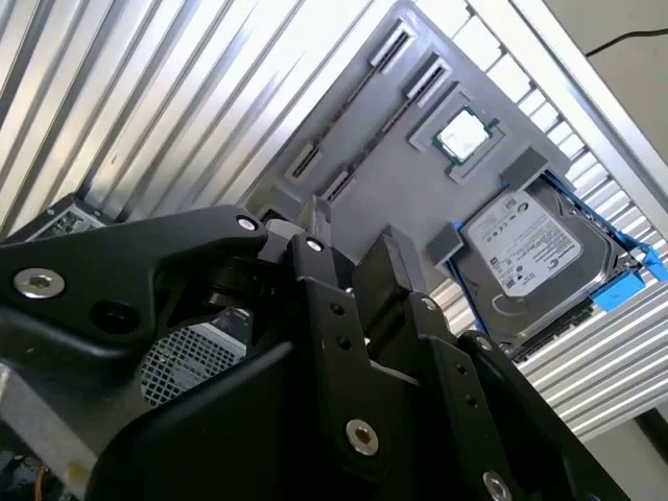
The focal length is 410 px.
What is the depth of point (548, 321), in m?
0.26
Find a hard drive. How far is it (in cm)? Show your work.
Pixel: (532, 261)
Edge pixels: (477, 313), (587, 214)
Size in the image = √((587 - 477)² + (313 - 214)²) = 148 px
True size ≈ 10.2 cm
Distance = focal length · true size / size in the image = 410 · 10.2 / 148 = 28.3 cm
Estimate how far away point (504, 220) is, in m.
0.34
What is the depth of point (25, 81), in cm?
32.9
